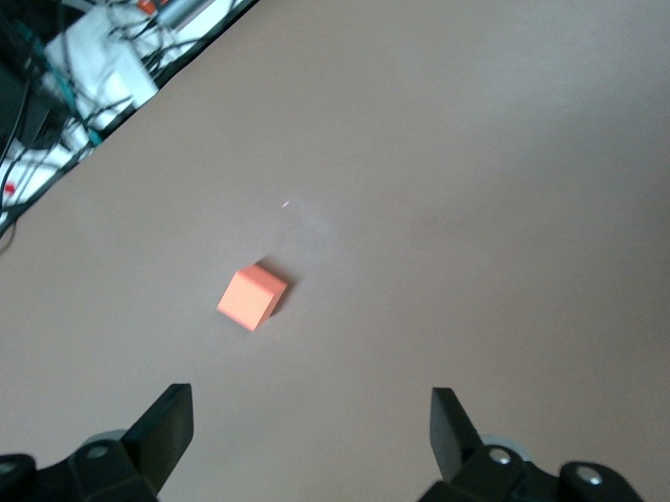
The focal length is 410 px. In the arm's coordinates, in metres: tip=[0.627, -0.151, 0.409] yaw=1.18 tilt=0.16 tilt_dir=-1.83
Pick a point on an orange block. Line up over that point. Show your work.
Orange block: pixel (252, 295)
Where the gripper would land: (376, 267)
Gap right in the picture ≈ -0.160 m
Gap up in the picture ≈ -0.029 m
Picture right, in the arm's axes = (cos(yaw), sin(yaw)) = (cos(1.18), sin(1.18)) = (0.381, 0.925)
Picture up, in the arm's axes = (-sin(yaw), cos(yaw)) = (-0.925, 0.381)
Move = gap right · picture right + gap up · picture up = -0.160 · (0.381, 0.925) + (-0.029) · (-0.925, 0.381) = (-0.034, -0.159) m
New position = tip + move = (0.627, -0.151) + (-0.034, -0.159) = (0.593, -0.310) m
Distance to move = √((-0.034)² + (-0.159)²) = 0.163 m
Already lined up (within 0.02 m)? 0.163 ≥ 0.02, so no
